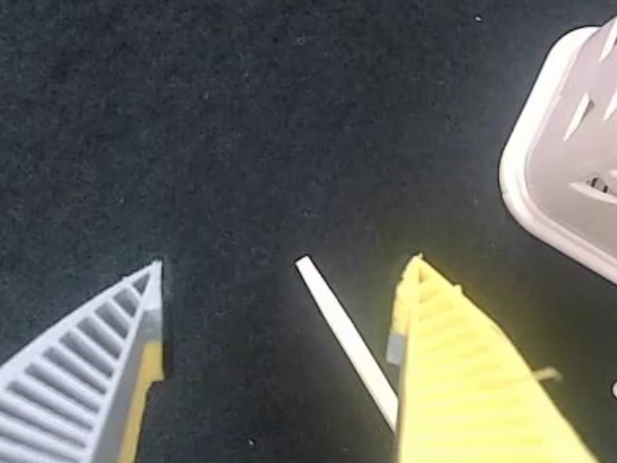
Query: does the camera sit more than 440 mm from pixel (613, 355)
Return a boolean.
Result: False
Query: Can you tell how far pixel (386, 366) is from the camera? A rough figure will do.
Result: 196 mm.
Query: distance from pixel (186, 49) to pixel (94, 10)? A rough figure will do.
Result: 28 mm.
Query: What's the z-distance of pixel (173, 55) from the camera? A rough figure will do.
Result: 198 mm.
